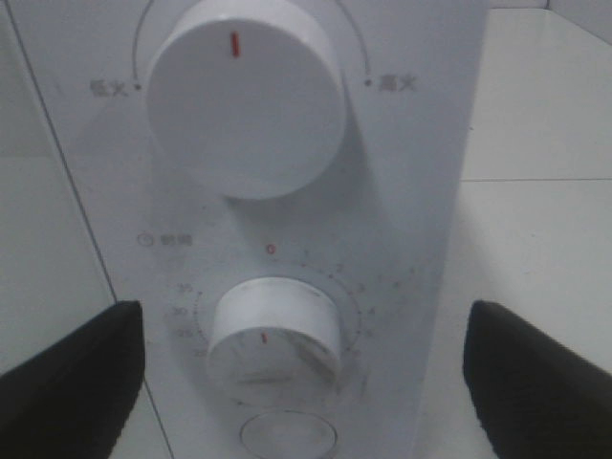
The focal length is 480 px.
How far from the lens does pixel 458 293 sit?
307 mm

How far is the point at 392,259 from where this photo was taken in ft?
0.420

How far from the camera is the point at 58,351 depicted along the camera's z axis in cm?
9.0

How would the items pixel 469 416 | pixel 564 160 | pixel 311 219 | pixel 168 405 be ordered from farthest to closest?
pixel 564 160
pixel 469 416
pixel 168 405
pixel 311 219

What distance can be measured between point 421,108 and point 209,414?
131mm

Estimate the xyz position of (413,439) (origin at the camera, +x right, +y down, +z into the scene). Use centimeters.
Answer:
(4.0, 8.6, 18.1)

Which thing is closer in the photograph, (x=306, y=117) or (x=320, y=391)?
(x=306, y=117)

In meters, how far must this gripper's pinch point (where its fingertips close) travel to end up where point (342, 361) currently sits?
0.039

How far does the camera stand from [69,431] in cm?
8.4

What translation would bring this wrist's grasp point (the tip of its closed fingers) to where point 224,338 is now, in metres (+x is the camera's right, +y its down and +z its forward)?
(-0.021, 0.001, 0.002)

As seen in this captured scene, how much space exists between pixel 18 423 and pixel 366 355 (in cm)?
10.4

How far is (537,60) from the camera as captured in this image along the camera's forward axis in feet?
2.191

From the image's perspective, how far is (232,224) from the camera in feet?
0.401

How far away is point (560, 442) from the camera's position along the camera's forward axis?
0.271 feet

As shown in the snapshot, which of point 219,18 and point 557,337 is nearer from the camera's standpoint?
point 219,18

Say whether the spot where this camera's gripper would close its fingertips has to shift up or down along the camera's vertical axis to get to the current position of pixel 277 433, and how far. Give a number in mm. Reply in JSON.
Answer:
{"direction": "down", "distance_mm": 51}

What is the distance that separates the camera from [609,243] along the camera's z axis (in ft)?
1.134

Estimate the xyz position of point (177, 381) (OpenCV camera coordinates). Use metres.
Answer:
(-0.043, 0.057, 0.162)

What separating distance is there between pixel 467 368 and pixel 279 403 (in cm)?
5.3

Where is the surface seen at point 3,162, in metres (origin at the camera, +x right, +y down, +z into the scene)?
(-0.281, -0.046, 0.448)

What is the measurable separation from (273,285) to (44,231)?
29.7cm

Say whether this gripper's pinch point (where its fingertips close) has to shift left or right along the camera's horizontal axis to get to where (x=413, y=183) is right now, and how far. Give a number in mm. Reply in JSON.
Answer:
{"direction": "right", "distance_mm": 25}

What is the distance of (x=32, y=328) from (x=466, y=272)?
273mm

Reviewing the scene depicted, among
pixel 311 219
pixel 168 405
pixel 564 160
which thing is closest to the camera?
pixel 311 219

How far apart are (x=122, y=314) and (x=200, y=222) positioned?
29mm

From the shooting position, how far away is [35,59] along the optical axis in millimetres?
100

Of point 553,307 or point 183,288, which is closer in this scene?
point 183,288
